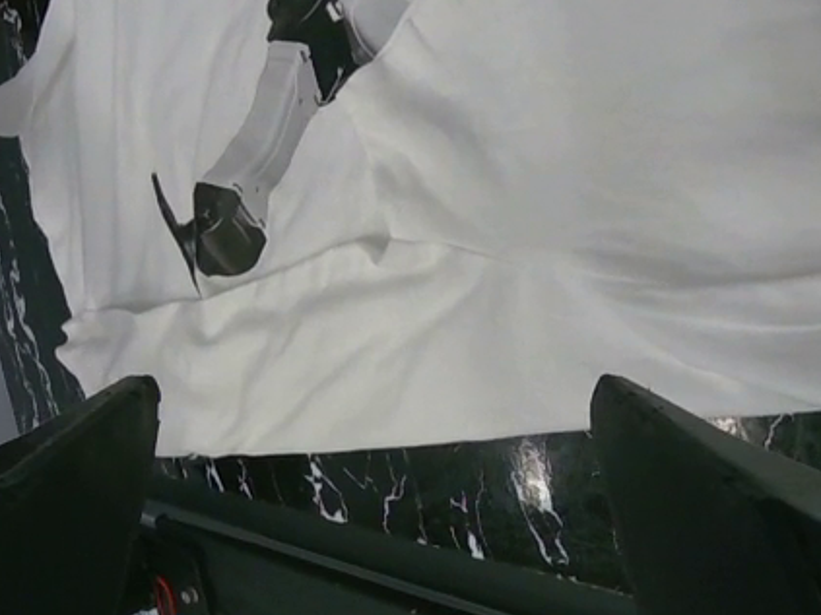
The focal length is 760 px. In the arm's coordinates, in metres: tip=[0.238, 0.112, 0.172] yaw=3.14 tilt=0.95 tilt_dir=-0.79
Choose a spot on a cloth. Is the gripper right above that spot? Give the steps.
Cloth: pixel (653, 142)
Where the gripper would land: (706, 262)
Error right in the picture ≈ -0.022 m
Error up in the picture ≈ 0.039 m
Picture right, in the arm's axes = (cos(yaw), sin(yaw)) = (cos(3.14), sin(3.14)) = (-1.000, 0.002)
Picture up, in the arm's axes = (-sin(yaw), cos(yaw)) = (-0.002, -1.000)
Move = error right × picture right + error up × picture up = -0.022 × (-1.000, 0.002) + 0.039 × (-0.002, -1.000) = (0.022, -0.039) m
Goal = tip + move = (0.238, 0.112) + (0.022, -0.039) = (0.260, 0.073) m
Distance to move = √(0.022² + (-0.039)²) = 0.045 m
Lined up (within 0.02 m)? 0.045 ≥ 0.02, so no
